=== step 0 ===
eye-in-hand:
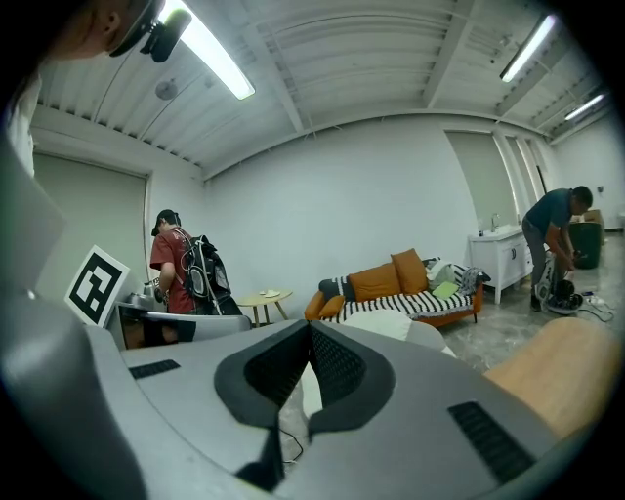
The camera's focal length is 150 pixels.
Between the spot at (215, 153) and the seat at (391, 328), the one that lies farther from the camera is the spot at (215, 153).
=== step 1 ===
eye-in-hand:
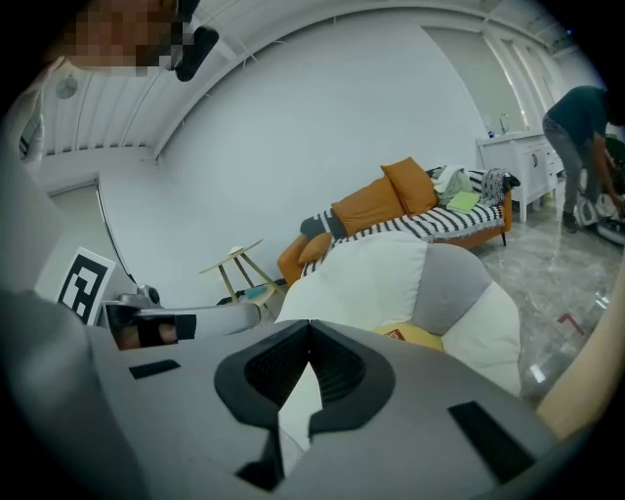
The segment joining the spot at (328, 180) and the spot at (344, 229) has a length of 0.49 metres.
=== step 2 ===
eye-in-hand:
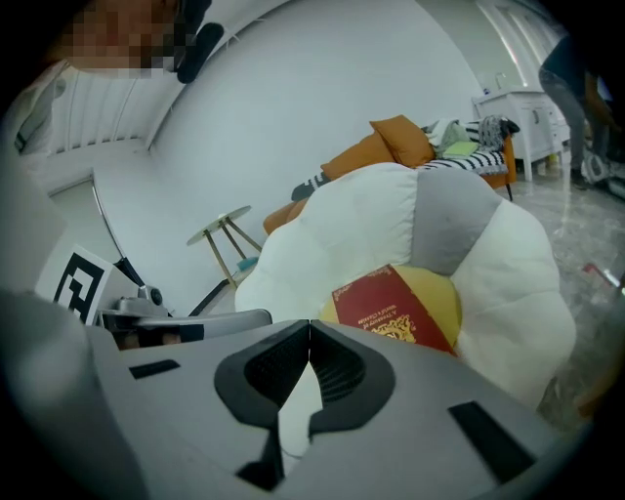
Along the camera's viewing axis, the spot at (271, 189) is 1.47 metres out.
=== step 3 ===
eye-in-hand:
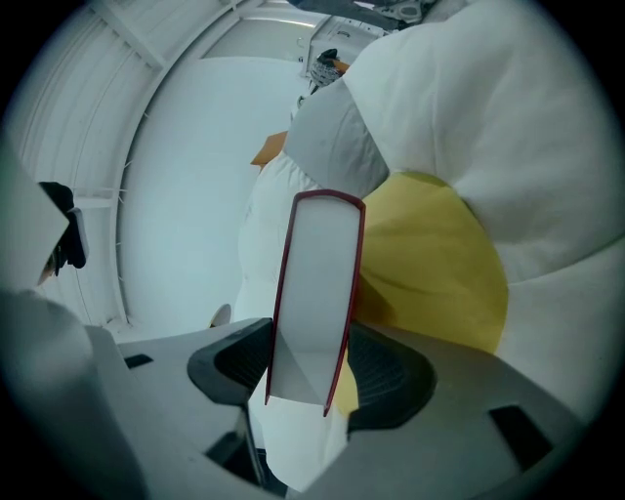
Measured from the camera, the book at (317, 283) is 0.09 metres away.
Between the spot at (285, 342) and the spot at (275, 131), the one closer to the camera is the spot at (285, 342).
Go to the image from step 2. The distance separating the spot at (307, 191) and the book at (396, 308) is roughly 1.25 metres.
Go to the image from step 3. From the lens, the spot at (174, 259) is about 1.32 metres away.
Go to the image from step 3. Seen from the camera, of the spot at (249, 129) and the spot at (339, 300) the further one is the spot at (249, 129).
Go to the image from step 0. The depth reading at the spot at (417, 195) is 1.60 metres.
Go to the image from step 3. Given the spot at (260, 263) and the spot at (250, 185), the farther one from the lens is the spot at (250, 185).
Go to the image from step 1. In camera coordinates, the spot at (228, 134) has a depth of 1.34 metres.
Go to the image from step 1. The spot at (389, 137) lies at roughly 1.07 metres from the camera.
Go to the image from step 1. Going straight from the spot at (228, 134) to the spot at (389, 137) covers 1.72 metres.
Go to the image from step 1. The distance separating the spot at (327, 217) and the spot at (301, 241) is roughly 0.35 metres.
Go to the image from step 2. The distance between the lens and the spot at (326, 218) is 0.53 metres.
